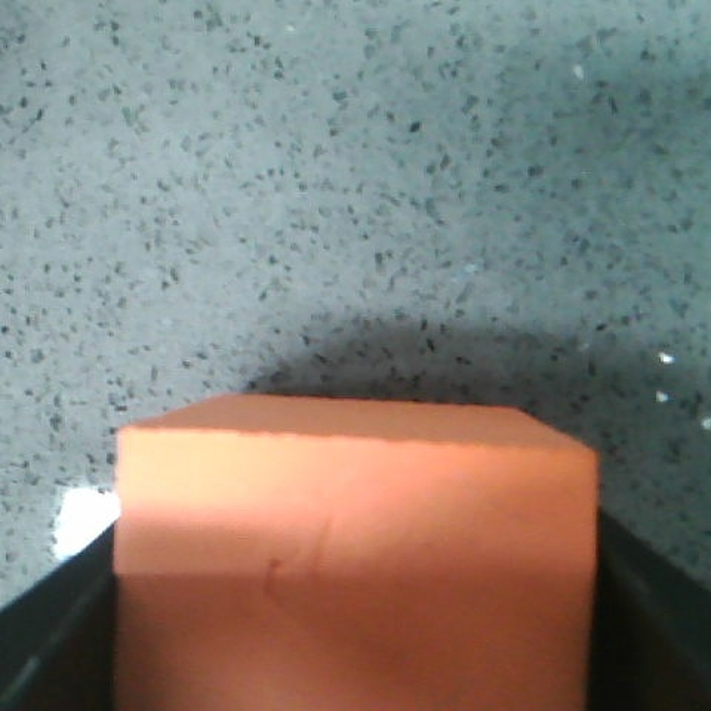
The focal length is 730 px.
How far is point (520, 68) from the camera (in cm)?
15.3
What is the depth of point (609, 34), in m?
0.151
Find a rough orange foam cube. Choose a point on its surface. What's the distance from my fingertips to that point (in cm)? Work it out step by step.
Where the fingertips would meet: at (369, 538), depth ≈ 11.7 cm
Rough orange foam cube: at (328, 554), depth ≈ 8.4 cm
Forward = object depth - fingertip depth = 8.4 - 11.7 = -3.3 cm
Right of the fingertips ≈ -0.6 cm
Down from the fingertips ≈ -0.7 cm
Total distance = √(forward² + right² + down²) = √((-3.3)² + (-0.6)² + (-0.7)²) = 3.4 cm
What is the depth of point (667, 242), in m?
0.149
